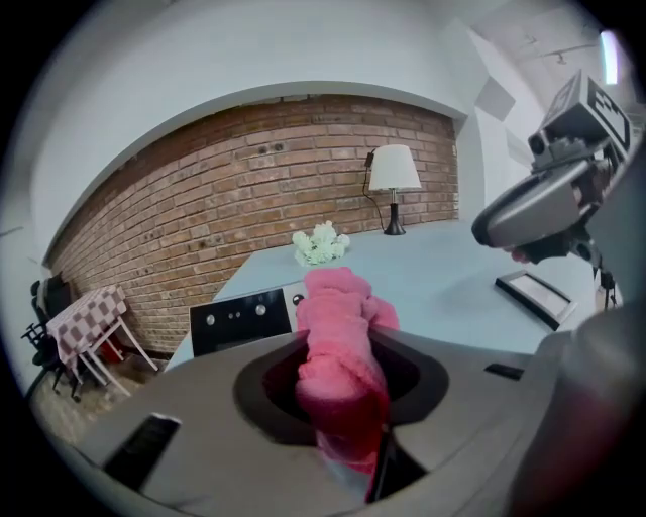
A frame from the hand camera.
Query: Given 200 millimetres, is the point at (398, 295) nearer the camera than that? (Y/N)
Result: N
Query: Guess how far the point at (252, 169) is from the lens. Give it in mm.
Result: Close to 557 millimetres.
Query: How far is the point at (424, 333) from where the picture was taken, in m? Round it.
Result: Looks like 0.17 metres.
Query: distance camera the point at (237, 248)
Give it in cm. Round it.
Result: 65 centimetres from the camera.
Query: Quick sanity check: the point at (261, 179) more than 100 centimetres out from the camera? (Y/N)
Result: N
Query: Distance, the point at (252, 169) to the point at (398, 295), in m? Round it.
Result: Best guess: 0.70 metres.
